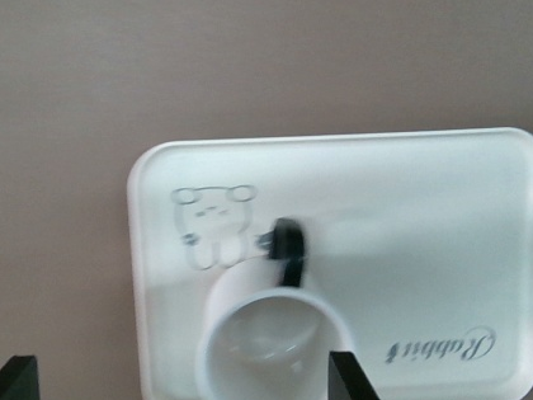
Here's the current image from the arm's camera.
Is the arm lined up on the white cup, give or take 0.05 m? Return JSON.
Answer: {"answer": false}
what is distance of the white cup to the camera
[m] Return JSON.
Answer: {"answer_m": 0.376}
